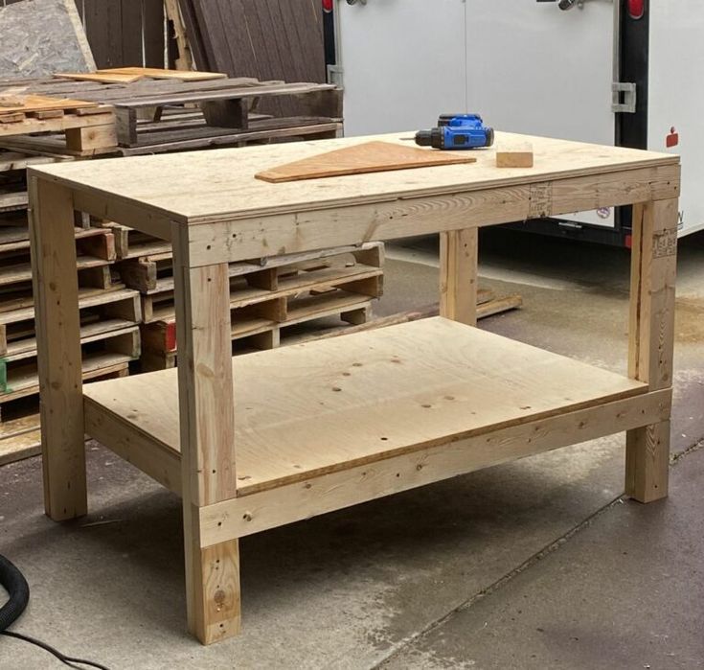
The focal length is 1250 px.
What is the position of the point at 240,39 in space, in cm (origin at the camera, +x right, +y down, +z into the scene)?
(-83, -221, 934)

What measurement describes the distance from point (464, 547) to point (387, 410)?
480 mm

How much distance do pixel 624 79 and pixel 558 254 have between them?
1596 millimetres

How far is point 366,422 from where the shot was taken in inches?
145

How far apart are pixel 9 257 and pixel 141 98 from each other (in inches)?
32.0

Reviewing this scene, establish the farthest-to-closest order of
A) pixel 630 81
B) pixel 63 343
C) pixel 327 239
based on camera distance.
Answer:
pixel 630 81 → pixel 63 343 → pixel 327 239

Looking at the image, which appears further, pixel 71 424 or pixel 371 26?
pixel 371 26

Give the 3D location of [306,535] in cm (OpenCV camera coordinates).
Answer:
(-14, 63, 392)

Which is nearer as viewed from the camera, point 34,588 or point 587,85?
point 34,588

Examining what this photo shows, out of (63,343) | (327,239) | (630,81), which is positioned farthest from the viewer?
(630,81)

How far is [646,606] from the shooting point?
3.43 m

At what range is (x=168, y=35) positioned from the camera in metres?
9.62

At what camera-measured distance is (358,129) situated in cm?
768

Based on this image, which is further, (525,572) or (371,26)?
(371,26)

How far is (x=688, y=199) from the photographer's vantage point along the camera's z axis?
6590 millimetres

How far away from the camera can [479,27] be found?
686cm

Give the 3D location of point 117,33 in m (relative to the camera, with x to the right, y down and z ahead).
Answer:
(-1.76, -2.26, 9.38)

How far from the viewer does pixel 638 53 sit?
244 inches

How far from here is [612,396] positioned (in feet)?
12.8

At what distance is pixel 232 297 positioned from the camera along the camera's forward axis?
207 inches

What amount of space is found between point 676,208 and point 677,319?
2.42 m

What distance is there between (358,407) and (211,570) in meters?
0.80

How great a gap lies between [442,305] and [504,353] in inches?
18.1
